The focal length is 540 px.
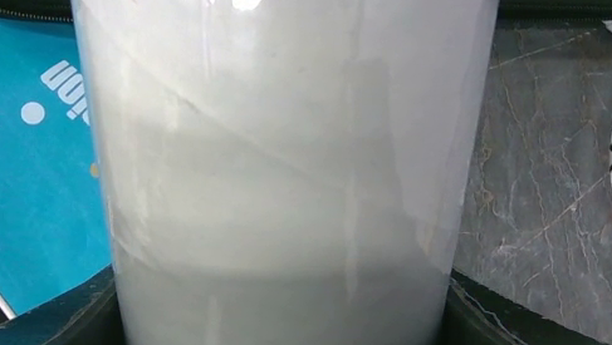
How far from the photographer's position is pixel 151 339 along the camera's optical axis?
0.283 feet

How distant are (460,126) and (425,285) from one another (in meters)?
0.026

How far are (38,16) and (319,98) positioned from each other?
9.08 inches

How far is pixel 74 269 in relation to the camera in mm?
240

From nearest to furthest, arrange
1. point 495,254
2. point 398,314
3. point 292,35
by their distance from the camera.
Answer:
point 292,35 < point 398,314 < point 495,254

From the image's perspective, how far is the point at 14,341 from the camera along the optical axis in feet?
0.253

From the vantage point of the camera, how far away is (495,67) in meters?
0.294

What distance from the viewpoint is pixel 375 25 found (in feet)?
0.209

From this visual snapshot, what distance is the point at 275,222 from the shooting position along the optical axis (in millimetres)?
71

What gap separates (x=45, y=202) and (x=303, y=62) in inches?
8.46

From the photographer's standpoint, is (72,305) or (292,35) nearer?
(292,35)

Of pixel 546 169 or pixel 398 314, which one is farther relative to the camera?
pixel 546 169

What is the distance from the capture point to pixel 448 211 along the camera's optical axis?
8.3cm

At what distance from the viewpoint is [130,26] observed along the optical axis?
65 mm

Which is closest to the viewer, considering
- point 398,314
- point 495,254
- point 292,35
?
point 292,35

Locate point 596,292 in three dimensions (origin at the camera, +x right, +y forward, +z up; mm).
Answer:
(154, 290, -64)

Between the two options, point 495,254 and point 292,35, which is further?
point 495,254

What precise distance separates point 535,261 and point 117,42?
272 millimetres

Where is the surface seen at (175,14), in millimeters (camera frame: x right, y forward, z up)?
(-15, 62, 18)

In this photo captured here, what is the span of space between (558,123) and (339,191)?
0.260 metres

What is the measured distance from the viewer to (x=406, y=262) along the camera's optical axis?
8.0 centimetres

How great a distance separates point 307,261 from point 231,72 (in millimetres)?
27

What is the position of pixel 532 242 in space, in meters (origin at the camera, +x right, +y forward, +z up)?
(0.119, 0.289, -0.037)
